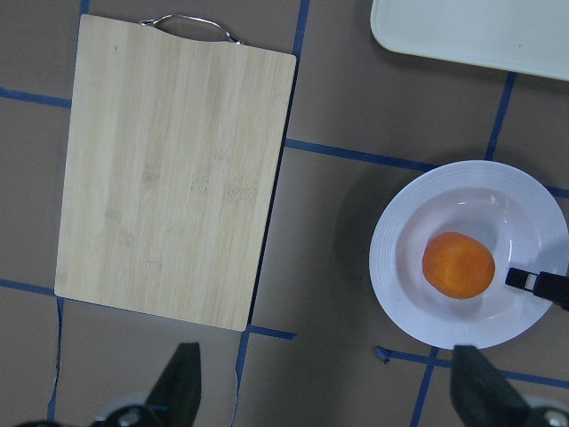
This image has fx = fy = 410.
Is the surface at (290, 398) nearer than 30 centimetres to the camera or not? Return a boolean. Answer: False
